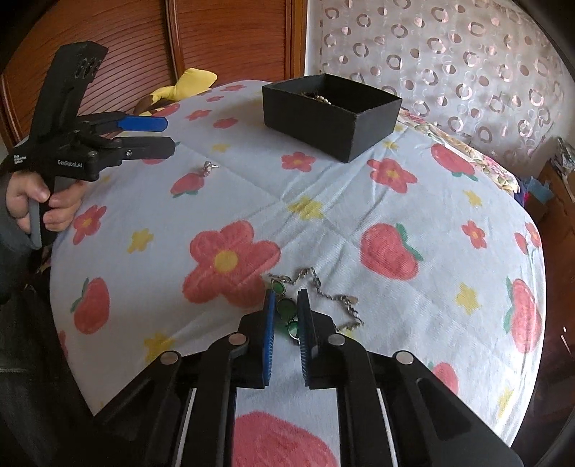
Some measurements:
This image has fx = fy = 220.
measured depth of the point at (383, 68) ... 132.9 cm
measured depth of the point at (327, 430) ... 8.4 cm
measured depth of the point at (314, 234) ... 15.6 cm
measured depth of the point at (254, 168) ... 20.1 cm
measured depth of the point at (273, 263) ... 14.3 cm
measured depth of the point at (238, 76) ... 85.6 cm
